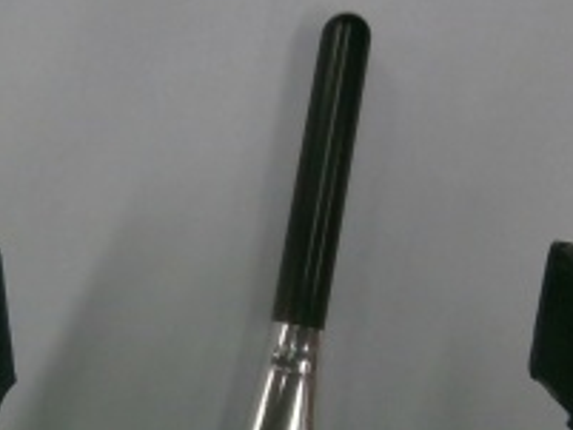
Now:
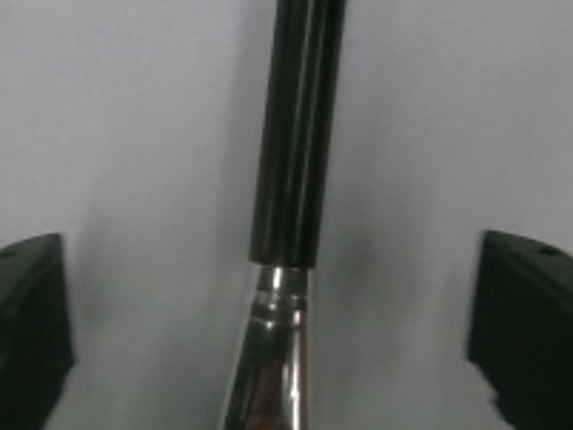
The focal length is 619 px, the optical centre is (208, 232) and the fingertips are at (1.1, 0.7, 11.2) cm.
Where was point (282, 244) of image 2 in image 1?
[300, 308]
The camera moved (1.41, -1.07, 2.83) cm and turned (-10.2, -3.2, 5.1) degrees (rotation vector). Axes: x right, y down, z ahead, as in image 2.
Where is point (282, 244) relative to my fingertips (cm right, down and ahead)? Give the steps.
In image 1: (300, 308)
Lens distortion: small
Corrected for the turn = (300, 308) rotated by (10.2, 3.2, -5.1) degrees = (337, 188)
Parallax in y = 188 - 244 = -56 px
Pixels from centre = 188 - 232 = -44 px
Depth = (focal length * move down - pixels from centre * move ahead) / parallax = (619 * (-1.07) - (-44) * 2.83) / (-56) = (-662.33 - (-124.52)) / (-56) = -537.81 / (-56) = 9.6 cm
Right of the camera = (x - centre x) * depth / focal length = (282 - 208) * 9.6 / 619 = 1.1 cm
Down from the camera = (y - centre y) * depth / focal length = (244 - 232) * 9.6 / 619 = 0.2 cm
From the fingertips = (right, down, depth) - fingertips = (1.1, 0.2, 9.6) - (1.1, 0.7, 11.2) = (0.0, -0.5, -1.6) cm
Between the fingers? yes
